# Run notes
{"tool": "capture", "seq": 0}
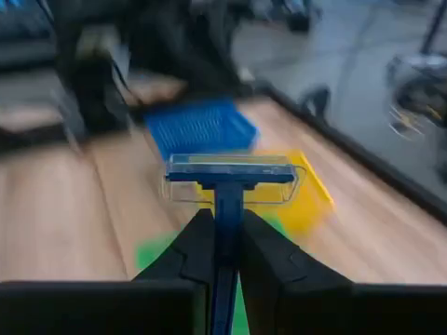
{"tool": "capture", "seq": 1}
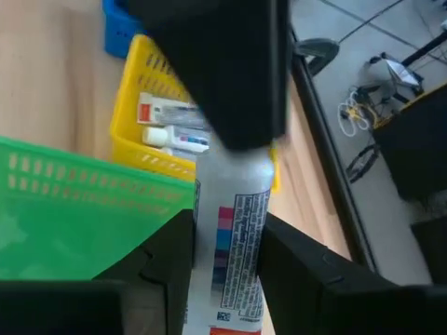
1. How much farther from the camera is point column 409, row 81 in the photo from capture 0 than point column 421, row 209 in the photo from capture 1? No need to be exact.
508 millimetres
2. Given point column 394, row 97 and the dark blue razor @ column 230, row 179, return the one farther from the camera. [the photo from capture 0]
point column 394, row 97
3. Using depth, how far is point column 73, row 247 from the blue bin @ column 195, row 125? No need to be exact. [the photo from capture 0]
269 millimetres
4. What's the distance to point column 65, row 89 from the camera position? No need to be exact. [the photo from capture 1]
260 millimetres
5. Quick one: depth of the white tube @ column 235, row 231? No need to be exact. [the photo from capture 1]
86 millimetres
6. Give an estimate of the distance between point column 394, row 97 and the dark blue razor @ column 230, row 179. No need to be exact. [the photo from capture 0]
2898 millimetres
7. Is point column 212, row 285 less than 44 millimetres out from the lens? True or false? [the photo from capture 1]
false
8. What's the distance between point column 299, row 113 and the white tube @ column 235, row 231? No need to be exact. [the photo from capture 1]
386 millimetres
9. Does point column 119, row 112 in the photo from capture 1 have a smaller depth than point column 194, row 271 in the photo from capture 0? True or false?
false
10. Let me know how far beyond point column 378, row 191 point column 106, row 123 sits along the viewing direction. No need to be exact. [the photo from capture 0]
85 millimetres
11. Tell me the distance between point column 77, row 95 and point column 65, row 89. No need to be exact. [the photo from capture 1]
11 millimetres
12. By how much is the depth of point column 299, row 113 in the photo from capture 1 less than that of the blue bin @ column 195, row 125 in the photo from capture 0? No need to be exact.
72 millimetres
